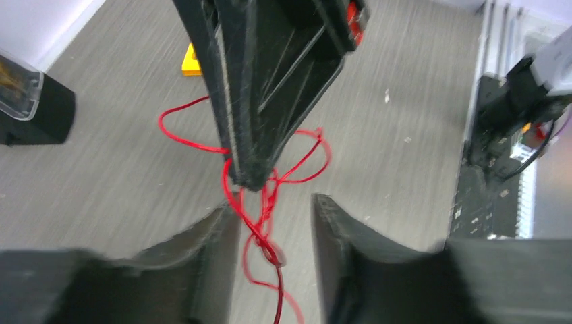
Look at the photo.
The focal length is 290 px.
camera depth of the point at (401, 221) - 451 millimeters
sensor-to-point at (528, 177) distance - 495 millimeters
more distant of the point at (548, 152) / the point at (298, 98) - the point at (548, 152)
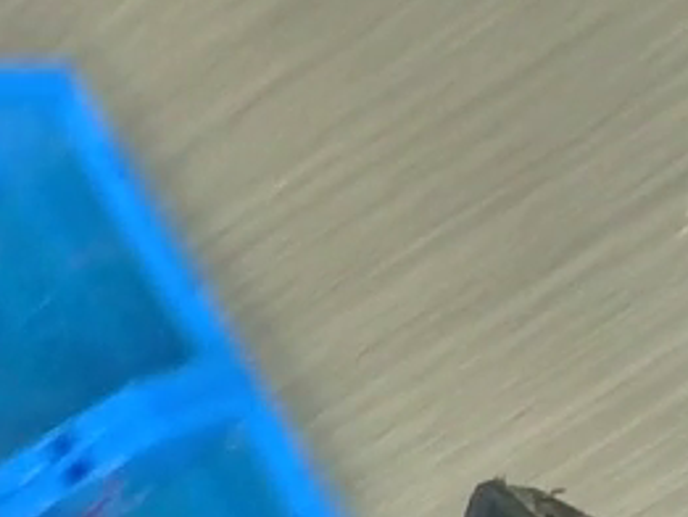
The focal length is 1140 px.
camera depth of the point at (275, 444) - 441 millimeters
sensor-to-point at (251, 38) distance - 529 millimeters
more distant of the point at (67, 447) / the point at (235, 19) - the point at (235, 19)
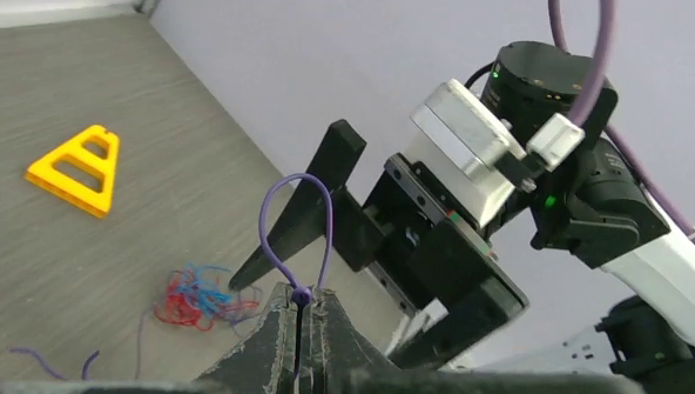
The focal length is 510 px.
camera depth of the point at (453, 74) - 780 millimeters
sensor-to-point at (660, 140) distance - 719 millimeters
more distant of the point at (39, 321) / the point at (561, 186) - the point at (39, 321)
